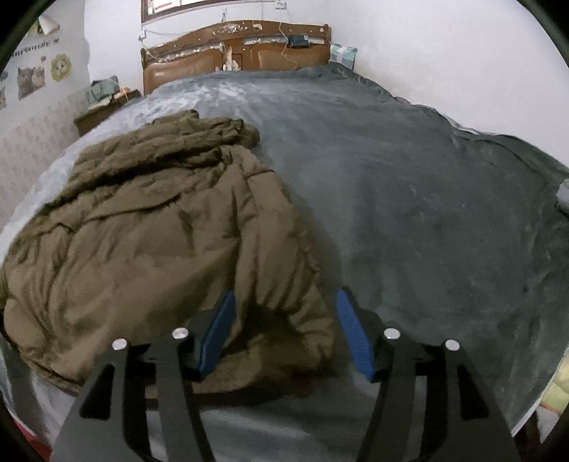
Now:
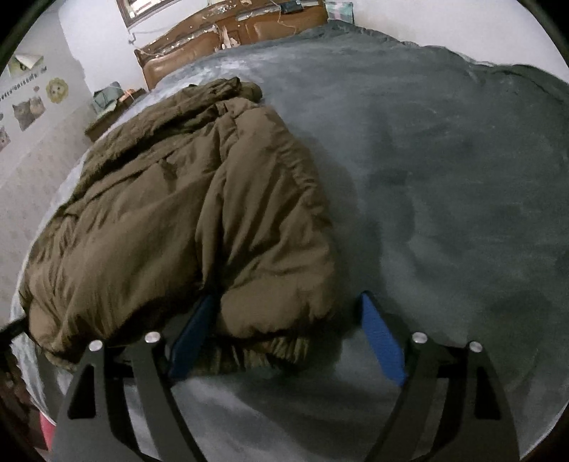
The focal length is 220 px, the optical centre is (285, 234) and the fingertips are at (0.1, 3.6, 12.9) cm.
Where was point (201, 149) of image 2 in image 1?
[217, 209]
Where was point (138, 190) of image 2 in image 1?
[155, 237]
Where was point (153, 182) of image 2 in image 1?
[173, 233]
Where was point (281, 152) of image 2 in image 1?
[299, 239]
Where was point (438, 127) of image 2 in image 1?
[419, 207]
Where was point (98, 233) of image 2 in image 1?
[107, 267]
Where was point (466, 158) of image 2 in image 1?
[437, 239]
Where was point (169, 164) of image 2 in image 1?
[184, 213]
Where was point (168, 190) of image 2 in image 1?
[188, 246]
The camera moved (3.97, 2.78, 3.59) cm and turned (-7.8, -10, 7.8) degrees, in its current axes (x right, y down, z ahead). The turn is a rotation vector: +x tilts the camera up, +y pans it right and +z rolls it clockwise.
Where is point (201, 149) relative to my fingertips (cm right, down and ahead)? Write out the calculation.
In image 1: (217, 209)
Lens distortion: too large to triangulate
Estimated depth ~ 17.4 cm
Right of the camera ~ -7.4 cm
Down from the camera ~ -7.5 cm
From the fingertips = (right, down, depth) - fingertips = (-7.4, -7.5, 17.4) - (0.1, 3.6, 12.9) = (-7.5, -11.1, 4.5) cm
If I closed now, would that point be between the fingertips? no
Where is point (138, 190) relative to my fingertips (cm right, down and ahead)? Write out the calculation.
In image 1: (155, 237)
Lens distortion: too large to triangulate
Estimated depth ~ 15.9 cm
Right of the camera ~ -13.0 cm
Down from the camera ~ -3.9 cm
From the fingertips = (right, down, depth) - fingertips = (-13.0, -3.9, 15.9) - (0.1, 3.6, 12.9) = (-13.1, -7.5, 3.0) cm
If I closed now, would that point be between the fingertips? no
